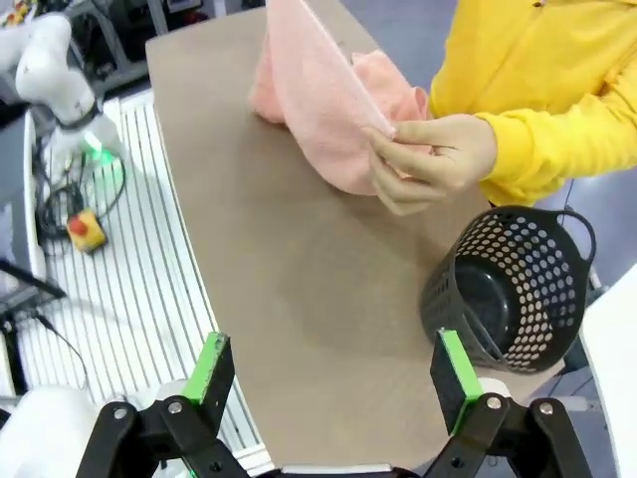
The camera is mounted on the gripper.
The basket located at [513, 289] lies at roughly 61 centimetres from the camera.
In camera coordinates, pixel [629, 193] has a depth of 189 centimetres.
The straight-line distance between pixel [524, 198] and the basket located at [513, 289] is 26 centimetres.
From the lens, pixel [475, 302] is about 63 centimetres away.
